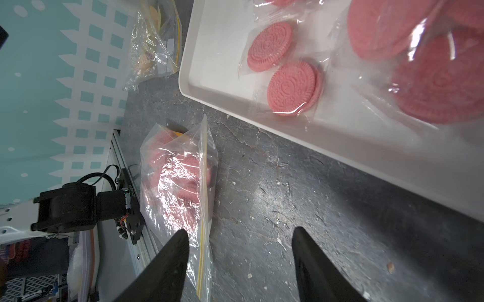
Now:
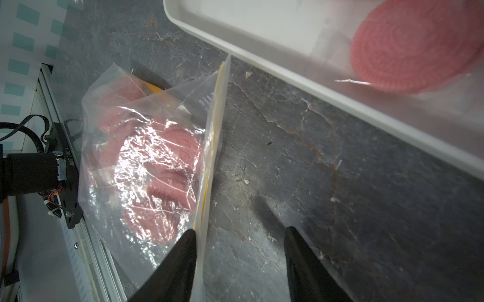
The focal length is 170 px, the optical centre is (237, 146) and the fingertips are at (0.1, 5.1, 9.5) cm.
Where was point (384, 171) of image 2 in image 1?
[299, 160]
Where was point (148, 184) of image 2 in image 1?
[176, 191]
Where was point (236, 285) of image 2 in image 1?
[236, 257]
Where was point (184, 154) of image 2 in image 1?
[193, 170]
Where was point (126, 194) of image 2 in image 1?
[165, 199]
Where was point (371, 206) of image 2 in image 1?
[296, 182]
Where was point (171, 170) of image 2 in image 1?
[187, 180]
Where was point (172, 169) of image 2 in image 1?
[188, 180]
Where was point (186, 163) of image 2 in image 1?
[195, 175]
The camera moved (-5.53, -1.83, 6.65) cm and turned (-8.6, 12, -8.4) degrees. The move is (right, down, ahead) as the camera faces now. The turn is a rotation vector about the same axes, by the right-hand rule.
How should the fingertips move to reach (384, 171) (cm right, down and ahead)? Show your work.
In image 1: (299, 160)
Lens distortion: small
Without the rotation = (299, 160) rotated by (8.6, -12, 8.4) degrees = (260, 140)
Parallax in x = 260 - 384 = -124 px
Pixels from centre = 260 - 237 = 23 px
Depth = (focal length * move right - pixels from centre * move ahead) / parallax = (170 * (-5.53) - 23 * 6.65) / (-124) = (-940.1 - 152.95) / (-124) = -1093.05 / (-124) = 8.8 cm
Right of the camera = (x - centre x) * depth / focal length = (384 - 237) * 8.8 / 170 = 7.6 cm
Down from the camera = (y - centre y) * depth / focal length = (171 - 146) * 8.8 / 170 = 1.3 cm
Offset = (right, down, depth) - fingertips = (7.6, 1.3, 8.8) - (0.1, 5.1, 9.5) = (7.5, -3.8, -0.7) cm
Between the fingers? no
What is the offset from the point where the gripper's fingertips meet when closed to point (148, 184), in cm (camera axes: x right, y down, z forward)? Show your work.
In image 1: (176, 191)
Lens distortion: small
Without the rotation = (176, 191) rotated by (8.6, -12, 8.4) degrees = (129, 155)
Parallax in y = 155 - 184 = -29 px
Pixels from centre = 155 - 146 = 9 px
Depth = (focal length * move down - pixels from centre * move ahead) / parallax = (170 * (-1.83) - 9 * 6.65) / (-29) = (-311.1 - 59.85) / (-29) = -370.95 / (-29) = 12.8 cm
Right of the camera ~ -6.7 cm
Down from the camera ~ 2.7 cm
Offset = (right, down, depth) - fingertips = (-6.7, 2.7, 12.8) - (0.1, 5.1, 9.5) = (-6.8, -2.4, 3.3) cm
Between the fingers? no
